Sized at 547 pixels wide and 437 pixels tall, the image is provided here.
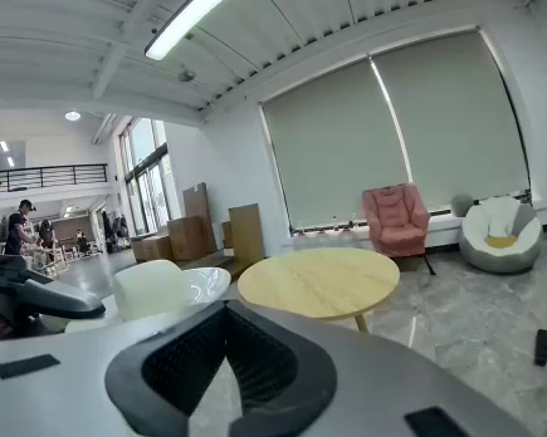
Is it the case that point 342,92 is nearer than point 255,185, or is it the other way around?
point 342,92

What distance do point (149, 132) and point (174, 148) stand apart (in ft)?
6.268

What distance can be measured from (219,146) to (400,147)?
270.5 centimetres

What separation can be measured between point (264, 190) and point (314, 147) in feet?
3.128

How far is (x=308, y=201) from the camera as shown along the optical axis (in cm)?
277.3

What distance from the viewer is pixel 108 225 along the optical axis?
4.842m

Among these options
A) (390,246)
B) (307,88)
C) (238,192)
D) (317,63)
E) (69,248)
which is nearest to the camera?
(390,246)

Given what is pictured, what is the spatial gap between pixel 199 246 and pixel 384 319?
2727mm

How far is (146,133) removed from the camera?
4558 millimetres

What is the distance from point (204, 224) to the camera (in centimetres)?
316.3

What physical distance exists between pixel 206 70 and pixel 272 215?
2.275 m

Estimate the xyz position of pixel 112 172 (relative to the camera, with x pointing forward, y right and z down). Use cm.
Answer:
(522.2, -574.4, -168.1)

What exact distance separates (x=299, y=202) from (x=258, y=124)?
1.339 meters

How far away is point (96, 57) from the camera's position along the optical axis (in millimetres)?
1016

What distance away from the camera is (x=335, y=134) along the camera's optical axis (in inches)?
95.96

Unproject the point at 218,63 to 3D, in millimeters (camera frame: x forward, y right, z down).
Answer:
(1976, -616, -2027)

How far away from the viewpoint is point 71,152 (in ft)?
13.949

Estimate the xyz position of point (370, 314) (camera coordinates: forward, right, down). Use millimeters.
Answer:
(1388, 771, 732)

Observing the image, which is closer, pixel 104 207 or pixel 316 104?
pixel 316 104

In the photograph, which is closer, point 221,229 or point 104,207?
point 221,229

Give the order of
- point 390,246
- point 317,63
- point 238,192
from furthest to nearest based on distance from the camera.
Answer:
point 238,192
point 317,63
point 390,246

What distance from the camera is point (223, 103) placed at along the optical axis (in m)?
2.792

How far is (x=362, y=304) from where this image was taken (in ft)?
1.520
